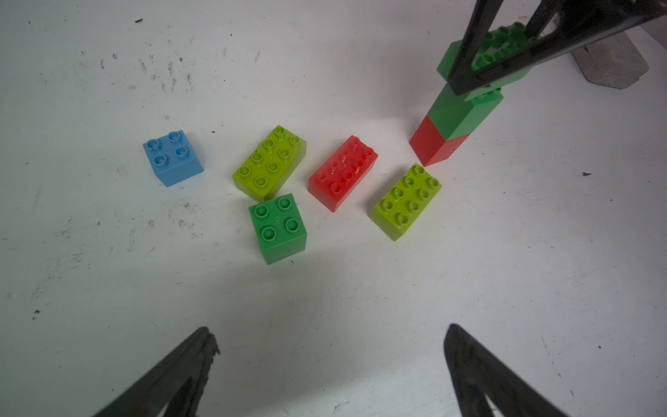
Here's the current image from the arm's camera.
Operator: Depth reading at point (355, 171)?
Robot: 207mm
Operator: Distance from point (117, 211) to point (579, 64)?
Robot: 619mm
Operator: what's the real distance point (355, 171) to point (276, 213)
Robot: 83mm
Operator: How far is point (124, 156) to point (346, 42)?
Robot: 277mm
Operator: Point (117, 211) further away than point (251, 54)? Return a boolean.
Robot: false
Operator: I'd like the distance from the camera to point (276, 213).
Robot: 160mm
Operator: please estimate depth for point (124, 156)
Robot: 203mm
